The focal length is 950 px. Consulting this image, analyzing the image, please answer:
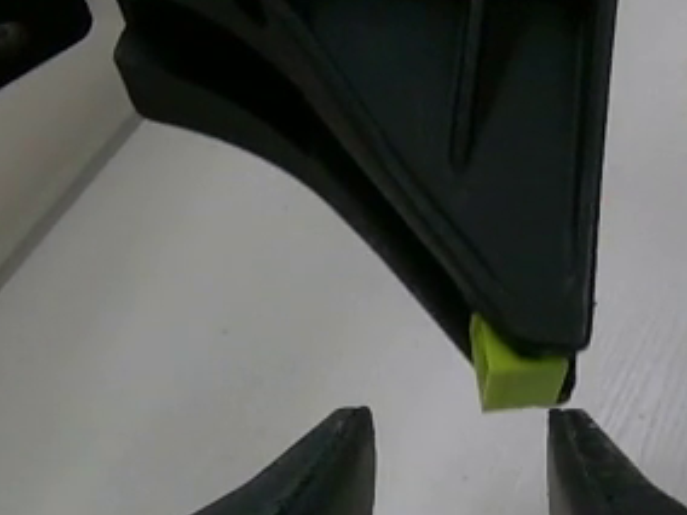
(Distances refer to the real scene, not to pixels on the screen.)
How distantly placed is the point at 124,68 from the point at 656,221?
0.329 m

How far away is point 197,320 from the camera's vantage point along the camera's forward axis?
532 mm

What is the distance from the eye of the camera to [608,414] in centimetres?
41.4

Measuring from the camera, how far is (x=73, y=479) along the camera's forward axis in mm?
493

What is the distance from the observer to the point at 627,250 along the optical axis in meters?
0.466

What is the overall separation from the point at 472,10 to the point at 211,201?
434 mm

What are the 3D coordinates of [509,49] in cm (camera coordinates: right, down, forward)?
(2.9, -3.7, 16.7)

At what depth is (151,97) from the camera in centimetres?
22.0

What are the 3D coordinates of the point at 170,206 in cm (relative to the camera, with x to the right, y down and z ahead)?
(-10.2, -3.0, 59.7)

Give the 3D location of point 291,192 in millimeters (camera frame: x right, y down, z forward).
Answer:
(-29, -38, 571)

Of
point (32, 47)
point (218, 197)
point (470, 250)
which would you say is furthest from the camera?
point (218, 197)

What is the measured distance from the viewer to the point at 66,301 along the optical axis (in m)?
0.575

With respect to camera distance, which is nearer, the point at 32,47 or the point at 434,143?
the point at 434,143

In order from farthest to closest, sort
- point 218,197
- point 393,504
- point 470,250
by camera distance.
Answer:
1. point 218,197
2. point 393,504
3. point 470,250

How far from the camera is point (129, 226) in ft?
1.963

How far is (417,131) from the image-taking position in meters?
0.162

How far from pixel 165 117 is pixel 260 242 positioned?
0.332 m

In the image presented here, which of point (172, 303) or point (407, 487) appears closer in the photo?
point (407, 487)

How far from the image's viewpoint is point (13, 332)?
573 mm

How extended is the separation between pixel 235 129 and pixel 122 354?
0.349 meters

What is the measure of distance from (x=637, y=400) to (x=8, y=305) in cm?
37.3

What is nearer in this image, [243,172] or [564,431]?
[564,431]
